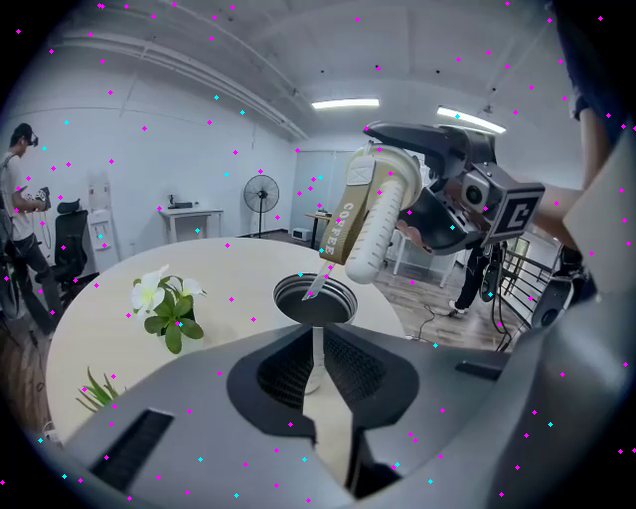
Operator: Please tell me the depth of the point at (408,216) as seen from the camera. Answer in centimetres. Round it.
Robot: 15 centimetres or so.
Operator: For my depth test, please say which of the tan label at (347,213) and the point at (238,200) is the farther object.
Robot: The point at (238,200), I'd say.
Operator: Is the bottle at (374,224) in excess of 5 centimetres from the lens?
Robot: yes
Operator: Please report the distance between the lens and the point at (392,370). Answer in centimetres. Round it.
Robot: That's 5 centimetres.
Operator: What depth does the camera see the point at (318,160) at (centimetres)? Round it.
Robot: About 351 centimetres from the camera.
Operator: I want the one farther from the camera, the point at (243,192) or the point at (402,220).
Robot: Probably the point at (243,192).
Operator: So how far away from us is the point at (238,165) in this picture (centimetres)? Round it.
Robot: I'd say 247 centimetres.
